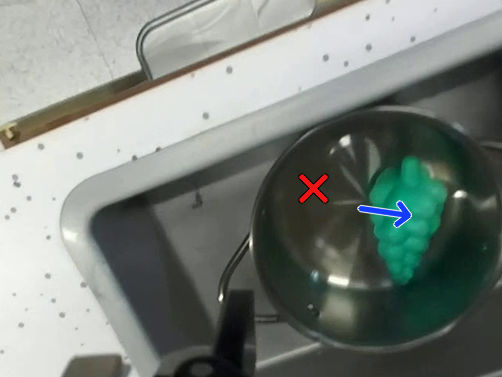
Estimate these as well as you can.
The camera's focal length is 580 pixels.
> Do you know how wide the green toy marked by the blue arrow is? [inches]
about 1.4 in
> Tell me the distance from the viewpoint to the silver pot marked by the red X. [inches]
about 11.8 in
